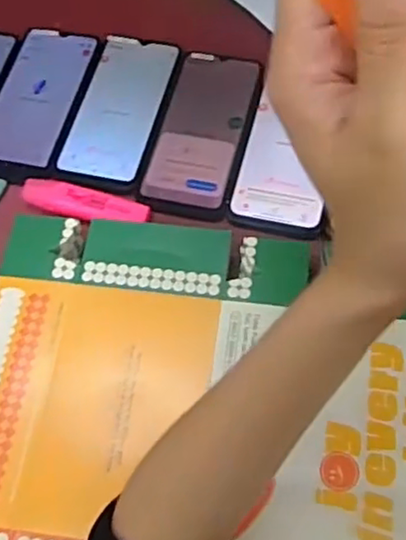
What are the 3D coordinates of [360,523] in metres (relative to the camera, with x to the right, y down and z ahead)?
(0.097, 0.157, 0.391)

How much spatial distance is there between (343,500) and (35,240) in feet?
0.94

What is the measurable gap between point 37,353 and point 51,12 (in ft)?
1.17

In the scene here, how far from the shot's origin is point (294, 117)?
19.1cm

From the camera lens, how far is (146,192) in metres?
0.54

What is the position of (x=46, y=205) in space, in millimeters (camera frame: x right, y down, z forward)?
(-125, -52, 520)

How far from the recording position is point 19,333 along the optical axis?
0.46 metres

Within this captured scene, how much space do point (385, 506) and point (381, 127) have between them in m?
0.28

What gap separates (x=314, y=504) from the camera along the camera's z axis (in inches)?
15.53

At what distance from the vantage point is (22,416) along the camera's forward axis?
0.43 m

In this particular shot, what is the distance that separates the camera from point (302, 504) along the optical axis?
39.4 centimetres

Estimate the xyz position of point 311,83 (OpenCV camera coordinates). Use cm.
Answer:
(3.1, -5.3, 18.5)

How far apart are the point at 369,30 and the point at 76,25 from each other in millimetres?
509

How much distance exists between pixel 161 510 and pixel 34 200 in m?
0.31

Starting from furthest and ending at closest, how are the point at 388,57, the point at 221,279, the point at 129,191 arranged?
the point at 129,191 → the point at 221,279 → the point at 388,57

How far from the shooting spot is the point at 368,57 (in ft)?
0.57

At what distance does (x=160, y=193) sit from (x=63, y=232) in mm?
91

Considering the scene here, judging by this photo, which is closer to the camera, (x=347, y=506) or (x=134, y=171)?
(x=347, y=506)

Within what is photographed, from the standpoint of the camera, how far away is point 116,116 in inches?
22.28

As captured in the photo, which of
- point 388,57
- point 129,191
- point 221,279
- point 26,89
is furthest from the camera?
point 26,89

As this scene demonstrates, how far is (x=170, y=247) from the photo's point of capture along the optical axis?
0.49 m

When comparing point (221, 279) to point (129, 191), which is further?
point (129, 191)

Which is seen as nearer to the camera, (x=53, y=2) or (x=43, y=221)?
(x=43, y=221)
